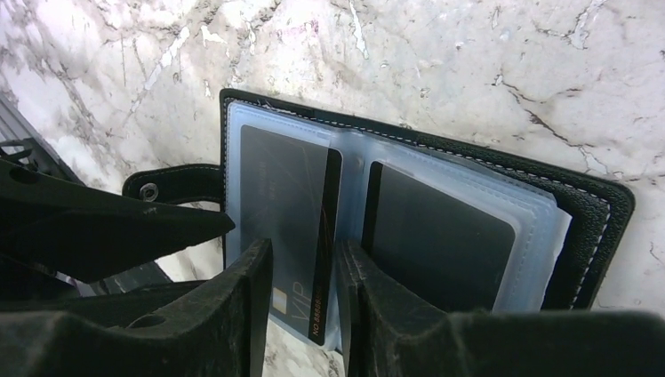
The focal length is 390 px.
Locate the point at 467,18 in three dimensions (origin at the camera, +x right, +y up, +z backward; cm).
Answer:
(3.8, 4.8, -10.9)

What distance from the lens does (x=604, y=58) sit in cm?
9.1

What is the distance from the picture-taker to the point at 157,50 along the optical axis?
0.714 ft

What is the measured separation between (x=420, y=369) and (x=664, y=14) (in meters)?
0.093

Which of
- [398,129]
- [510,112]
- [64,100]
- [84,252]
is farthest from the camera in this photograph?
[64,100]

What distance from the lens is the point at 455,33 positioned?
11.2cm

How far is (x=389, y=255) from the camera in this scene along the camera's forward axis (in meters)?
0.129

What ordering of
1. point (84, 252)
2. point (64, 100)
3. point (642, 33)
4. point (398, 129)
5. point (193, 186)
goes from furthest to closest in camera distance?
point (64, 100), point (193, 186), point (84, 252), point (398, 129), point (642, 33)

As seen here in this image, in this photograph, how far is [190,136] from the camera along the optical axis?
215 millimetres

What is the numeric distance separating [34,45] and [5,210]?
0.324 m

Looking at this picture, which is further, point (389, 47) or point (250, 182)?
point (250, 182)

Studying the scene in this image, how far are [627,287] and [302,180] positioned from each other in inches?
4.07

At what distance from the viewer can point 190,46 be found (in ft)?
0.644

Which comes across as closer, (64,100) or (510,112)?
(510,112)

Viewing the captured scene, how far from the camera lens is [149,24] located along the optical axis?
21.7 centimetres

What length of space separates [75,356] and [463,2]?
0.117 meters

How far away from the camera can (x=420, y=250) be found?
0.120 meters

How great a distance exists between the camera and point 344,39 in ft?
0.447

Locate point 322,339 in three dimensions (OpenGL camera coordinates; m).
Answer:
(-0.004, -0.065, -0.163)

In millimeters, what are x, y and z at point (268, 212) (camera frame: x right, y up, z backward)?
(-27, -11, -164)

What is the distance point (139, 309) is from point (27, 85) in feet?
1.353

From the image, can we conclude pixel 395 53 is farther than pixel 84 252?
No
